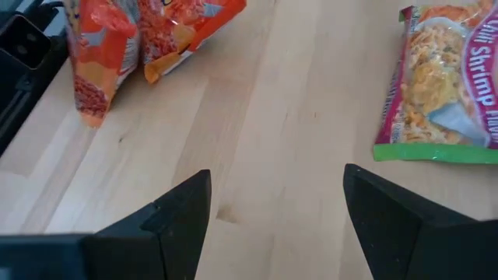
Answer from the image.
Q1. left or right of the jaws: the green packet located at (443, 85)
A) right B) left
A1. A)

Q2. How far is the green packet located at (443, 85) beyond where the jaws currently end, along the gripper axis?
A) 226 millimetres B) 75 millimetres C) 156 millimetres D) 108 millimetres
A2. B)

